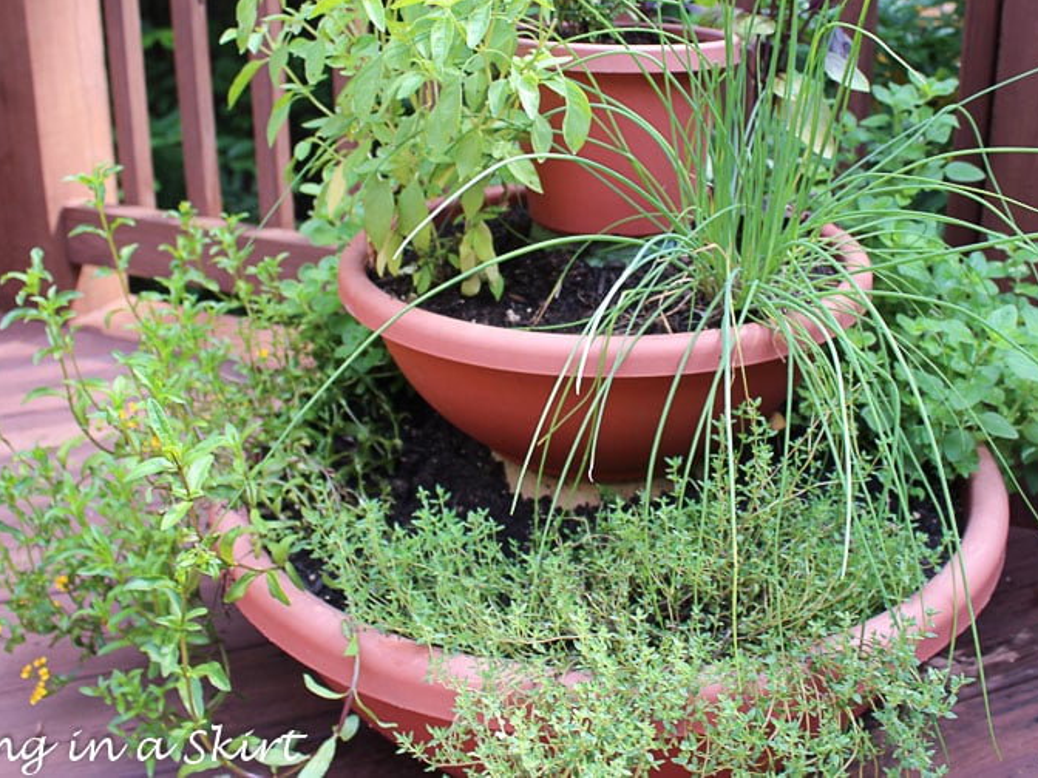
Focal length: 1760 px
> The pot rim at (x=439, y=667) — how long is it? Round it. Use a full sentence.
The estimate for the length of the pot rim at (x=439, y=667) is 0.6 m.
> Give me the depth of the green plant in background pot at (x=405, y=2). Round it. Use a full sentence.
Along the camera's viewing axis, the green plant in background pot at (x=405, y=2) is 1.3 m out.
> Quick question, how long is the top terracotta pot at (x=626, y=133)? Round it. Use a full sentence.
The estimate for the length of the top terracotta pot at (x=626, y=133) is 0.2 m.
